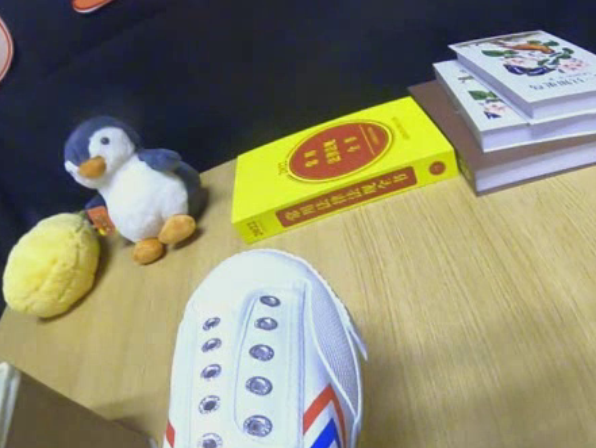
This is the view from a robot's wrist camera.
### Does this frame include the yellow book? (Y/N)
Y.

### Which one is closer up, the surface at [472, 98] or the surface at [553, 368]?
The surface at [553, 368] is closest.

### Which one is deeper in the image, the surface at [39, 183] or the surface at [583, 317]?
The farther one is the surface at [39, 183].

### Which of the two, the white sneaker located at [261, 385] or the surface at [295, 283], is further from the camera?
The surface at [295, 283] is the farther one.

